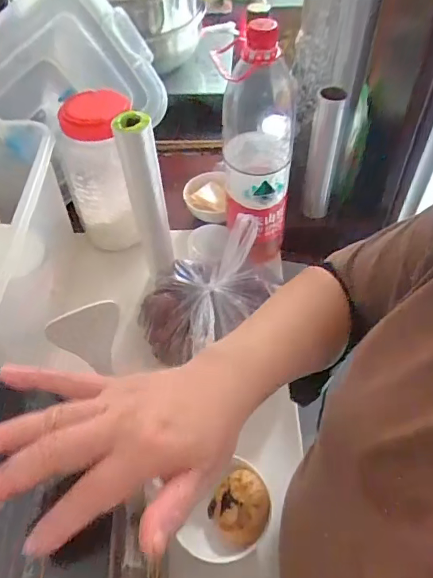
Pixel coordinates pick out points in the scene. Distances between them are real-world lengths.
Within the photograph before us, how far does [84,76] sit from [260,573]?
764mm

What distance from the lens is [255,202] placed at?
0.571 meters

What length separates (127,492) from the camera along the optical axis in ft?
0.761

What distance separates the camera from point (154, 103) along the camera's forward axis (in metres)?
0.777

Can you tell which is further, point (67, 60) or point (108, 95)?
point (67, 60)

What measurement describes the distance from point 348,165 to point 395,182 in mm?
106

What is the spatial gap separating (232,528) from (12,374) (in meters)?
0.273

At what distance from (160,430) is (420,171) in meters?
0.682

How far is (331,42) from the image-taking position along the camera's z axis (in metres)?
0.554

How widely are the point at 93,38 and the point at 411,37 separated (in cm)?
43.7

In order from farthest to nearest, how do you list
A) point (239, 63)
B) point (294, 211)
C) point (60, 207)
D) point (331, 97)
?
point (294, 211)
point (60, 207)
point (331, 97)
point (239, 63)

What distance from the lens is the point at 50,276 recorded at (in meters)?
0.605

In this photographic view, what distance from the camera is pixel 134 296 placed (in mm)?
684

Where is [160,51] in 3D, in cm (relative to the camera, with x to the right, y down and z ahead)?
(-11.2, -47.5, 89.8)

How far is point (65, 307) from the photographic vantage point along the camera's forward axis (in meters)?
0.615

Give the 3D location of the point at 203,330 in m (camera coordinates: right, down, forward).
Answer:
(-0.015, 0.047, 0.507)

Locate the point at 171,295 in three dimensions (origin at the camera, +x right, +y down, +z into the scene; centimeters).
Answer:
(-5.3, 0.7, 53.1)

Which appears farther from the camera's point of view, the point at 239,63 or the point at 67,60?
the point at 67,60

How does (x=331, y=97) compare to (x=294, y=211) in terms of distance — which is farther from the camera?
(x=294, y=211)

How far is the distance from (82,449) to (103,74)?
2.186 ft

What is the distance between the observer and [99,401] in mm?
254

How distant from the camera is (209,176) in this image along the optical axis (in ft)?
2.412

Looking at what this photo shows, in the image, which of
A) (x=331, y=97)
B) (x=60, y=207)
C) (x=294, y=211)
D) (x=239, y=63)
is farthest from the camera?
(x=294, y=211)
